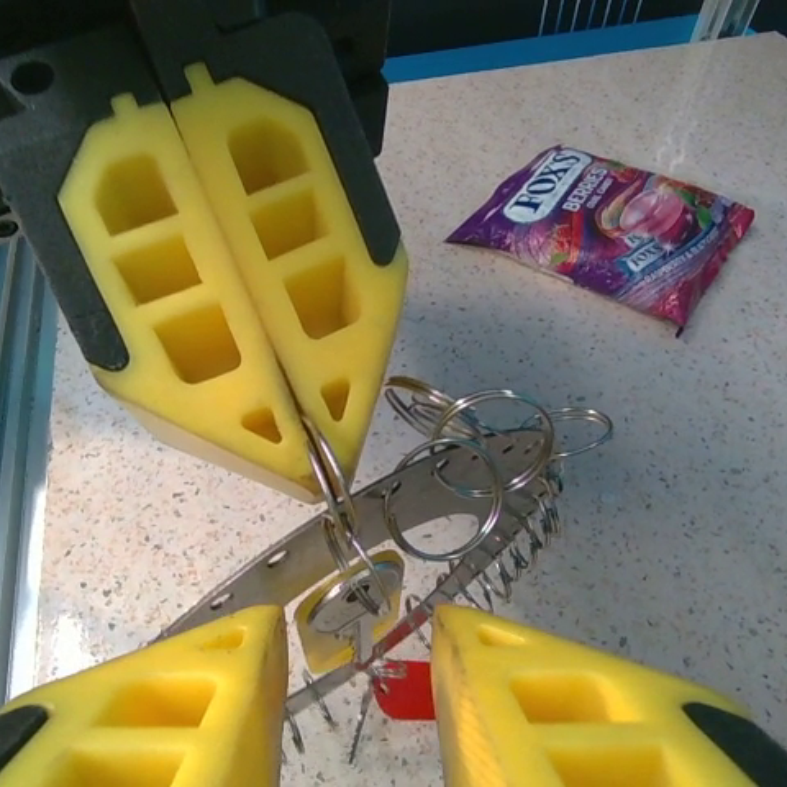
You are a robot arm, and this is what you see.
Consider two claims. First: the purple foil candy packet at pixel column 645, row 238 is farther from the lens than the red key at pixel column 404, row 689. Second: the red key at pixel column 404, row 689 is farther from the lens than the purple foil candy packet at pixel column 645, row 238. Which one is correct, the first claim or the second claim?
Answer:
the first claim
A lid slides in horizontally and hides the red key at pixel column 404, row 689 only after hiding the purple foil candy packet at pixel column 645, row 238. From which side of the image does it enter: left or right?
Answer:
right
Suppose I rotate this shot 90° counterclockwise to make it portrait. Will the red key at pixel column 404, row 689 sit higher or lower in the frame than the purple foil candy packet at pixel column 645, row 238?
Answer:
lower
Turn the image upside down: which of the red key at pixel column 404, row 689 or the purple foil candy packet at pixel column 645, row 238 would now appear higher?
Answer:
the red key
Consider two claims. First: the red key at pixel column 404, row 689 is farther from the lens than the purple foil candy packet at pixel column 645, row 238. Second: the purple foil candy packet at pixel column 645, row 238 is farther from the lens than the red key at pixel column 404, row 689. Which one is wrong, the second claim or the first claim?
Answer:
the first claim
